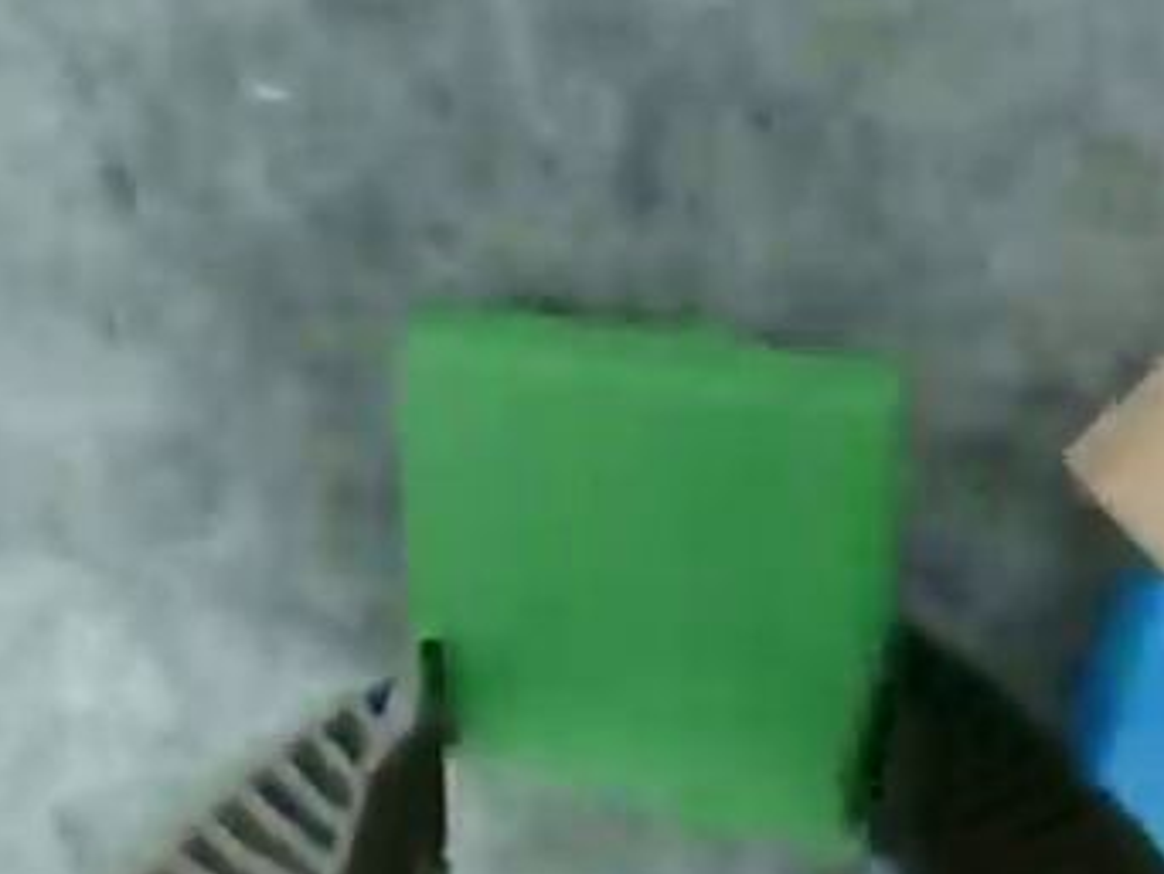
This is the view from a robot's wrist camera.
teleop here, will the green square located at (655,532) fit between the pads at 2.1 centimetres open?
No
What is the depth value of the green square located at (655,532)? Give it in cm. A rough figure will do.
Estimated at 11 centimetres.
